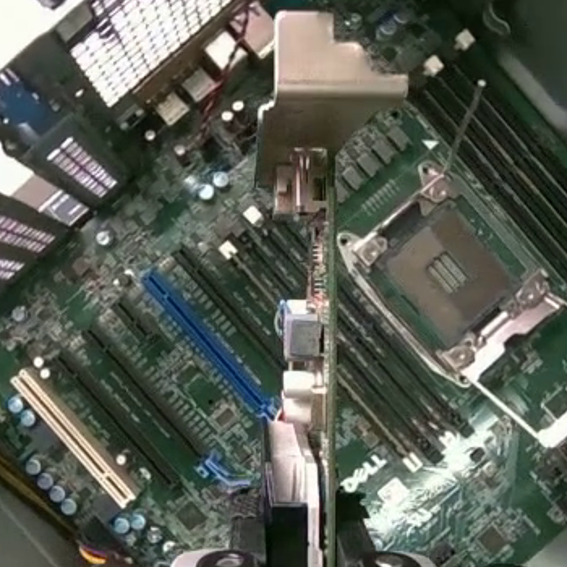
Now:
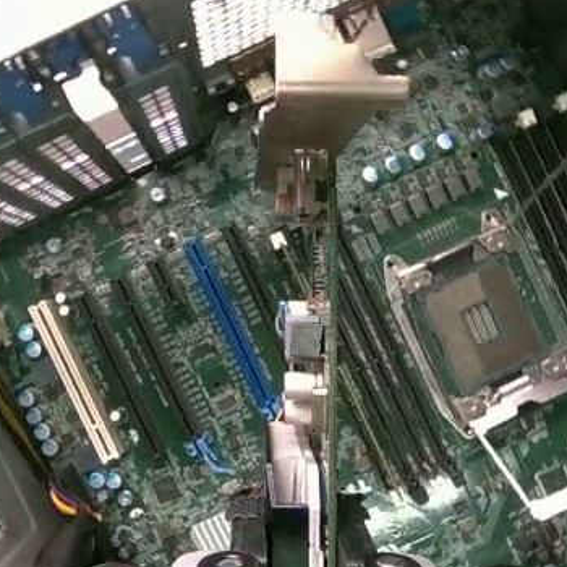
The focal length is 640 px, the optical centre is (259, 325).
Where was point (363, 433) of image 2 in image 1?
[363, 411]
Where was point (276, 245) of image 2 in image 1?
[227, 254]
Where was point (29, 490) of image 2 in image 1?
[59, 552]
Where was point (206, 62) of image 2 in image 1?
[109, 101]
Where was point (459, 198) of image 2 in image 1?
[391, 159]
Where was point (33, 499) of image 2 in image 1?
[64, 560]
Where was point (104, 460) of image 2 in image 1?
[123, 505]
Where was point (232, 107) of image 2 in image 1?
[150, 135]
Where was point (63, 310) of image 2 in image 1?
[44, 373]
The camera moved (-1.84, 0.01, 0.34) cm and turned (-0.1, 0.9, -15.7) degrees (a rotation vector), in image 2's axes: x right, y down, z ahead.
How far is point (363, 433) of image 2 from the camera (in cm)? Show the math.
Same point in image 1: (363, 411)
Lens distortion: small
With the camera's turn undone = (363, 411) rotated by (0.1, -0.9, 15.7) degrees = (326, 433)
Disparity in x = 326 − 363 = -37 px
Pixels from centre = 326 − 259 = 67 px
Depth = (focal length × move right − pixels from centre × move ahead) ÷ disparity = (640 × (-1.84) − 67 × 0.34) ÷ (-37) = (-1177.6 − 22.78) ÷ (-37) = -1200.38 ÷ (-37) = 32.4 cm
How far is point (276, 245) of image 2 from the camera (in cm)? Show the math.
Same point in image 1: (227, 254)
Lens distortion: small
With the camera's turn undone = (227, 254) rotated by (0.1, -0.9, 15.7) degrees = (238, 245)
Disparity in x = 238 − 276 = -38 px
Pixels from centre = 238 − 259 = -21 px
Depth = (focal length × move right − pixels from centre × move ahead) ÷ disparity = (640 × (-1.84) − (-21) × 0.34) ÷ (-38) = (-1177.6 − (-7.14)) ÷ (-38) = -1170.46 ÷ (-38) = 30.8 cm
